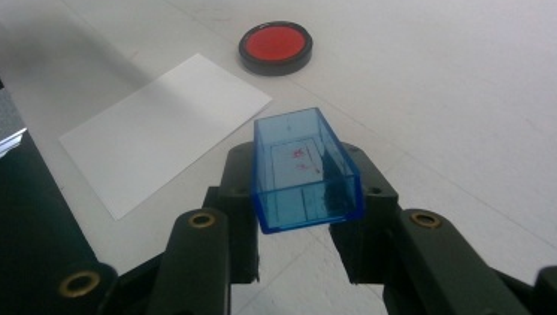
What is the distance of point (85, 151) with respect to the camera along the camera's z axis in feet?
0.82

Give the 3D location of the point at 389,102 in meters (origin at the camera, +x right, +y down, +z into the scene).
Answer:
(0.089, -0.045, 0.265)

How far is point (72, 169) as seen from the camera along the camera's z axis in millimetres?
240

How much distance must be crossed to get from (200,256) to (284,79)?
0.24 metres

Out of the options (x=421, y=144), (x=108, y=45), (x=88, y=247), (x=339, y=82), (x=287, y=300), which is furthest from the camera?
(x=108, y=45)

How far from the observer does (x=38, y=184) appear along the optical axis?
25.2 centimetres

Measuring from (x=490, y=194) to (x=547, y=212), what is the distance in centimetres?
3.0

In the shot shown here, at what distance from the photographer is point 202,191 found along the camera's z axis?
22.4 cm

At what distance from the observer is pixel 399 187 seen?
0.22 m

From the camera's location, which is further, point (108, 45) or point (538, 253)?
point (108, 45)

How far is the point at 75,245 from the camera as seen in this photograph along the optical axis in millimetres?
209

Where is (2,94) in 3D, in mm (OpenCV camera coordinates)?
(-1131, -257, 1262)

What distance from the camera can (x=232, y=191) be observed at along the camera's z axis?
79mm

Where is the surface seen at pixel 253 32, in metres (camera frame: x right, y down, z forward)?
(-0.025, -0.123, 0.314)

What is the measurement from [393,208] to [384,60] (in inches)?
9.94

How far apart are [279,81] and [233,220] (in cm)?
22.5

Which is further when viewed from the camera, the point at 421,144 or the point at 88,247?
the point at 421,144

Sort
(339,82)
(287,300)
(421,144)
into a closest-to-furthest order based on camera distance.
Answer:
1. (287,300)
2. (421,144)
3. (339,82)

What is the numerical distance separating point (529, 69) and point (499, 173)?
0.12m

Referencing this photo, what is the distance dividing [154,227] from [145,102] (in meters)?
0.12

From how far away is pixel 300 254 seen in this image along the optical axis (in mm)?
195

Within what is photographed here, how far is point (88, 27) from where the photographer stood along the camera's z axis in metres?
0.36
